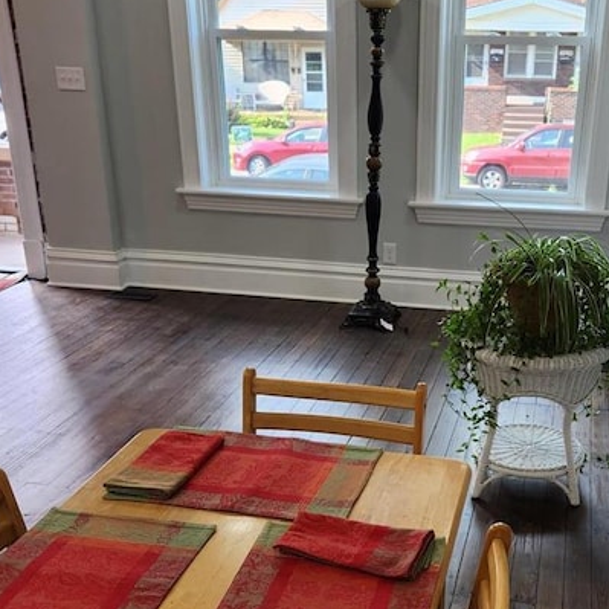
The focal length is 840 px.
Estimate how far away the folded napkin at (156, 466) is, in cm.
153.7
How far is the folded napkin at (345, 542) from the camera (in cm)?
129.5
